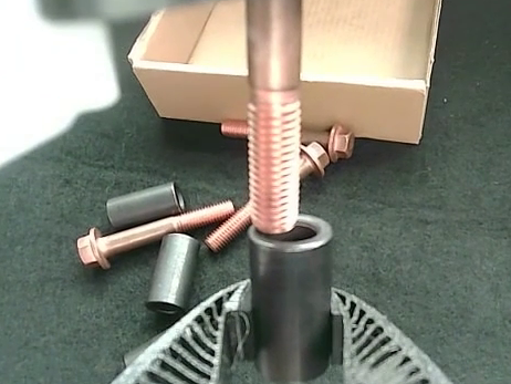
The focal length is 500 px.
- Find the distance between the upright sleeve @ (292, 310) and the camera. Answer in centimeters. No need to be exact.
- About 11 centimeters
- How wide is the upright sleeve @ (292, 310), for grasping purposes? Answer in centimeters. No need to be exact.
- About 2 centimeters
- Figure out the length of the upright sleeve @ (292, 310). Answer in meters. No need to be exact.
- About 0.04 meters
